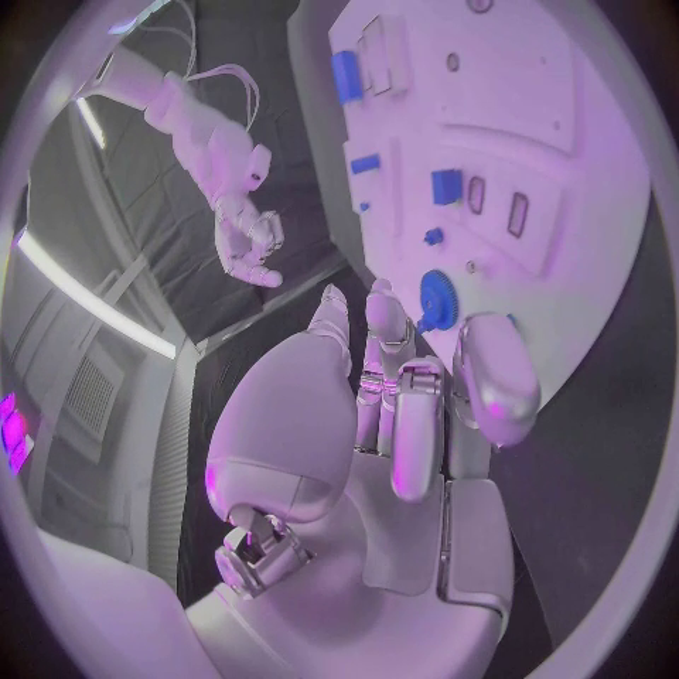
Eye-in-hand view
camera range to pixel x=191, y=327	1172 millimetres
pixel x=176, y=368 range from camera	1501 millimetres
distance pixel x=402, y=286 to pixel x=328, y=178	404 millimetres
camera depth of pixel x=225, y=303	1217 millimetres
range to pixel x=311, y=194	1071 millimetres
